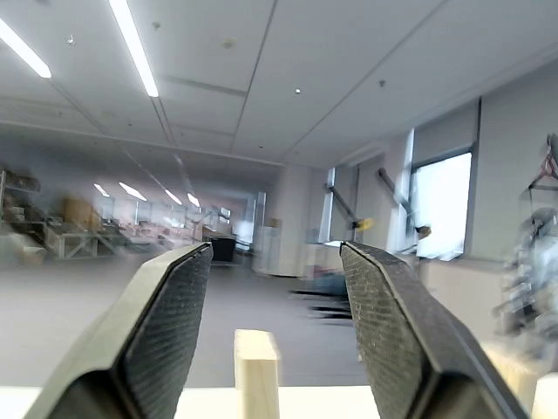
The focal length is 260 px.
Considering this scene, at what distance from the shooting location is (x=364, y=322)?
0.08 m

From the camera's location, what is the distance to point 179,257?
7.6 cm

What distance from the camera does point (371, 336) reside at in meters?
0.07

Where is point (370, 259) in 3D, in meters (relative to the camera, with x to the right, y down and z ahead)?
(0.026, 0.009, 0.075)

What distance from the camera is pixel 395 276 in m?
0.07

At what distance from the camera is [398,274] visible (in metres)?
0.07

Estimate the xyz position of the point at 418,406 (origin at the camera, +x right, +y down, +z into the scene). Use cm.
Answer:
(3.2, 4.1, 6.1)

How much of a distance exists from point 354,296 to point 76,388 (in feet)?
0.25

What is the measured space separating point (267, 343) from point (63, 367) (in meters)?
0.12

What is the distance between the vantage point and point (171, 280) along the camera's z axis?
0.224ft

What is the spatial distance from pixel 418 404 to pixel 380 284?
0.03 meters

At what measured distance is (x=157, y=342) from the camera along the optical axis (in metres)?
0.06

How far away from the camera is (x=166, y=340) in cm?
6.6

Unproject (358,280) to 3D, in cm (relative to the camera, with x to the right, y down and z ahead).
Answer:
(2.5, 1.6, 8.2)

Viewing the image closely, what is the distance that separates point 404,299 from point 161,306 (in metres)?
0.06

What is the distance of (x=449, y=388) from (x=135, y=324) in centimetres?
6.9

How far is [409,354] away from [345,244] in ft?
0.14

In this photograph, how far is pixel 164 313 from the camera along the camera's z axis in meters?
0.07
